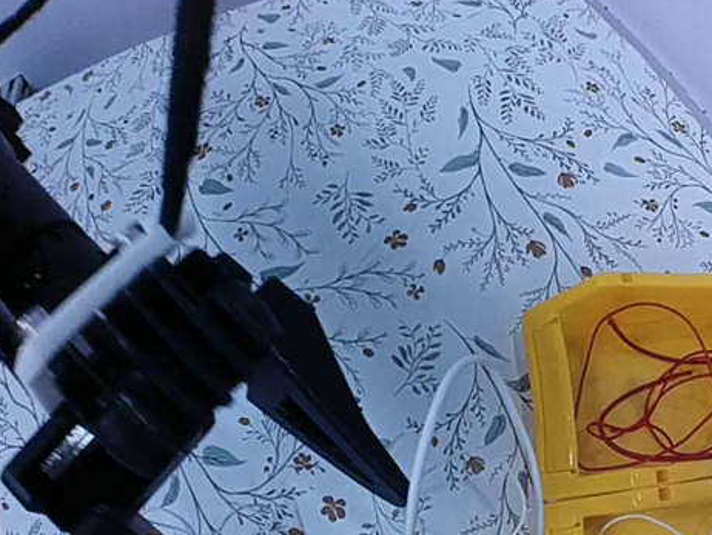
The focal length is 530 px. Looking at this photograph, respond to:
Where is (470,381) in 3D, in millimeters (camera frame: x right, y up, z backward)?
(75, -75, -334)

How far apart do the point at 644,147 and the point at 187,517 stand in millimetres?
473

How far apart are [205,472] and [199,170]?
0.26 meters

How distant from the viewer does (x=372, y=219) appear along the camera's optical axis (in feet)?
1.33

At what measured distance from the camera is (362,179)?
1.400 ft

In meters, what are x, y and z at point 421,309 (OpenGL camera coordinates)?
(0.046, -0.029, -0.364)

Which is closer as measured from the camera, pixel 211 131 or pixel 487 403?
pixel 487 403

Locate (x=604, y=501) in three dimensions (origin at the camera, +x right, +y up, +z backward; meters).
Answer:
(0.126, -0.119, -0.228)

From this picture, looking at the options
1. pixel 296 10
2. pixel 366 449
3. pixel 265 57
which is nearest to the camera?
pixel 366 449

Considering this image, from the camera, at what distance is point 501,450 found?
12.19 inches

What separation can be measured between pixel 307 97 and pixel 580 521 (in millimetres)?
420

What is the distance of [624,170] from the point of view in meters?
0.40

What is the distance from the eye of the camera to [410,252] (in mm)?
388

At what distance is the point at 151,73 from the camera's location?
544mm

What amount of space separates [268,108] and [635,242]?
347 mm

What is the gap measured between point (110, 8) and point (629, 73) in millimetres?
627

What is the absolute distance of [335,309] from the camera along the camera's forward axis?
0.37 metres

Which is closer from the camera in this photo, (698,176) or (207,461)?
(207,461)

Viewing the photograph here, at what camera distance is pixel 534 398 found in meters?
0.30

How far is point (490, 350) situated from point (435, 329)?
1.61 inches

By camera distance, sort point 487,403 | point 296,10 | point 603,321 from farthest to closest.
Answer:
point 296,10
point 487,403
point 603,321

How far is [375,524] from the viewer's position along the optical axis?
0.30 metres

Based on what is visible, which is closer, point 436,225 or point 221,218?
point 436,225
